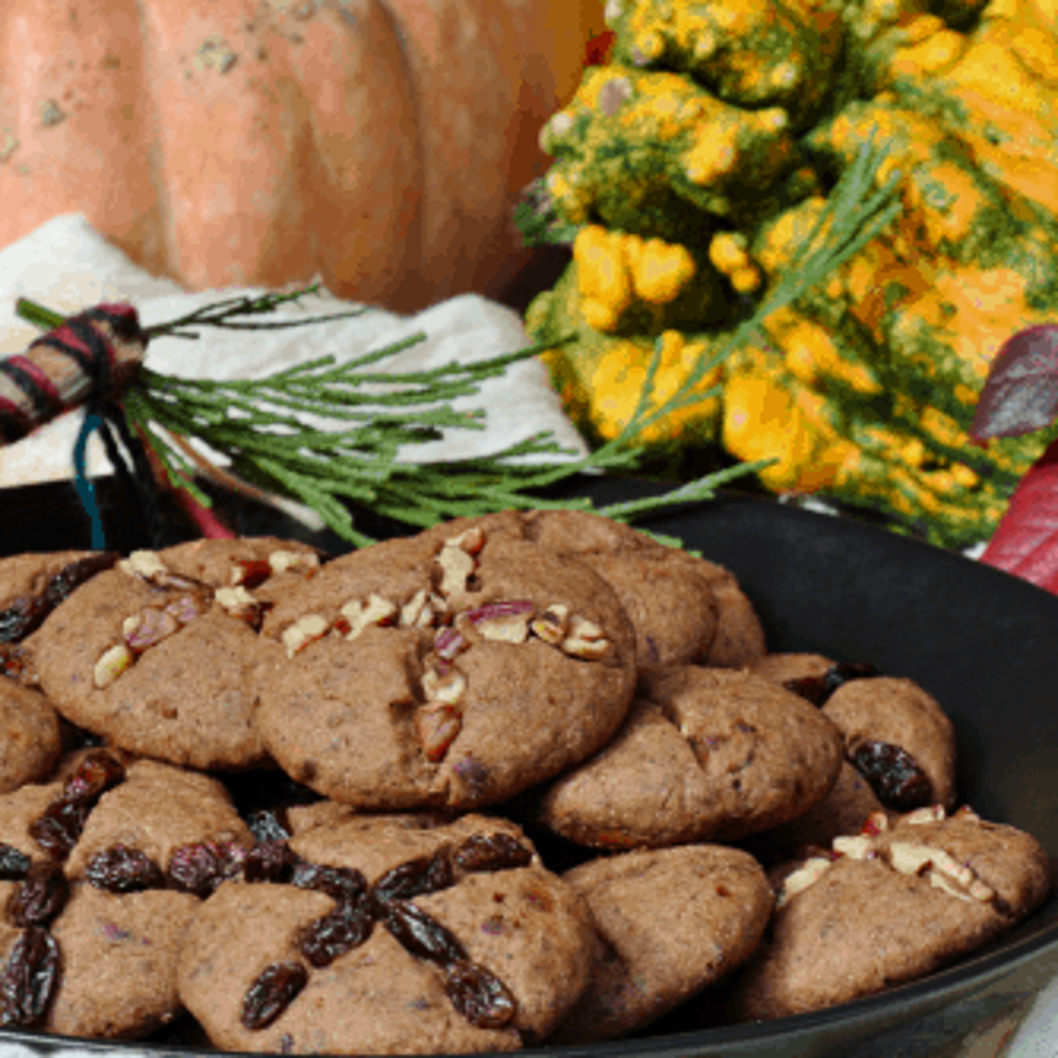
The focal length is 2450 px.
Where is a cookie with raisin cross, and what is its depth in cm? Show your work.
Location: (391, 945)
Edges: (182, 967), (590, 923)
Apparent span = sqrt((590 - 182)**2 + (967 - 923)**2) = 410 px
Physical span ~ 5.8 cm
Distance from the camera = focal length * physical span / apparent span = 2450 * 5.8 / 410 = 34.7 cm
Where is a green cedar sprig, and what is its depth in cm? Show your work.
Location: (426, 403)
Edges: (159, 454), (894, 213)
Apparent span = sqrt((894 - 159)**2 + (454 - 213)**2) = 774 px
Physical span ~ 15.6 cm
Distance from the camera = focal length * physical span / apparent span = 2450 * 15.6 / 774 = 49.4 cm
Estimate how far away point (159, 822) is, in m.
0.372
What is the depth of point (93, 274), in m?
0.556
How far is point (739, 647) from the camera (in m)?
0.446
